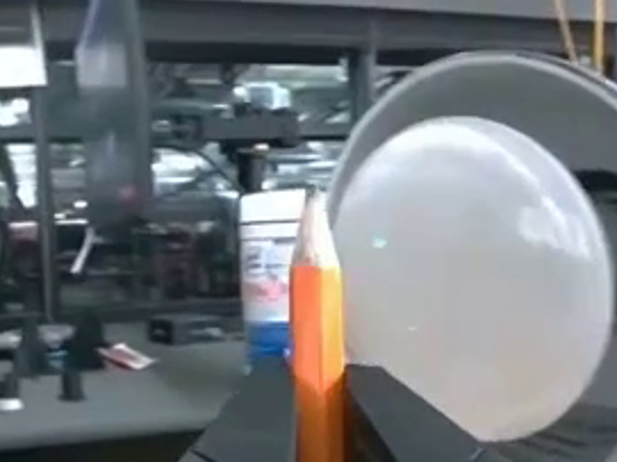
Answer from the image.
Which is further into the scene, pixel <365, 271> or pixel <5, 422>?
pixel <5, 422>

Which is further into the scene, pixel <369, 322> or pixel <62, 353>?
pixel <62, 353>

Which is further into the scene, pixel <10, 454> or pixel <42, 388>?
pixel <42, 388>

